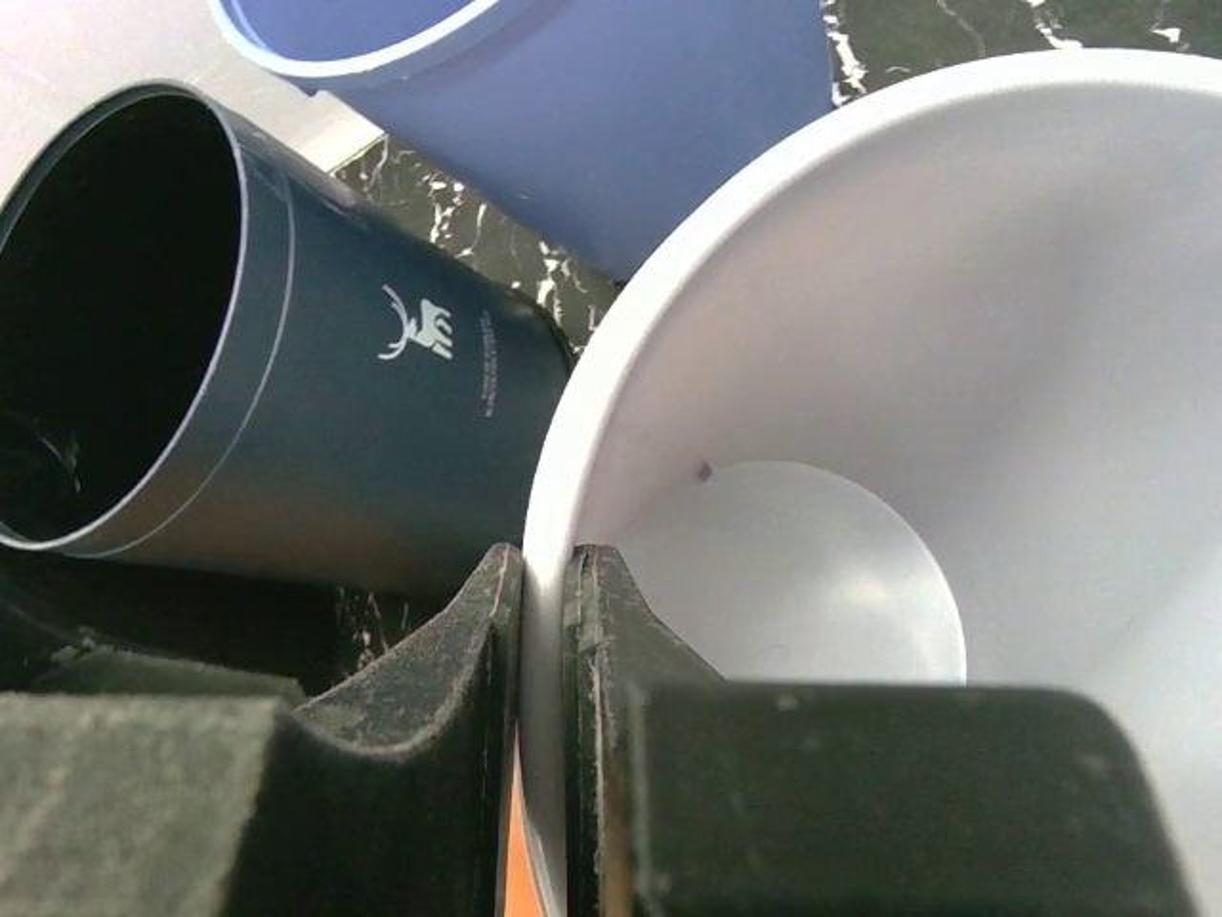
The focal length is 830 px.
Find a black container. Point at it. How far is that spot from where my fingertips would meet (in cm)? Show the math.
Where the fingertips would meet: pixel (550, 562), depth: about 14.9 cm
Black container: pixel (254, 390), depth: about 32.6 cm
Forward = object depth - fingertip depth = 32.6 - 14.9 = 17.7 cm
Right of the fingertips: about -12.7 cm
Down from the fingertips: about -4.7 cm
Distance = sqrt(forward^2 + right^2 + down^2) = sqrt(17.7^2 + (-12.7)^2 + (-4.7)^2) = 22.3 cm
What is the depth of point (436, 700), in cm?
7.8
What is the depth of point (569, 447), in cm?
13.4
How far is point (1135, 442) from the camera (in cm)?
21.5
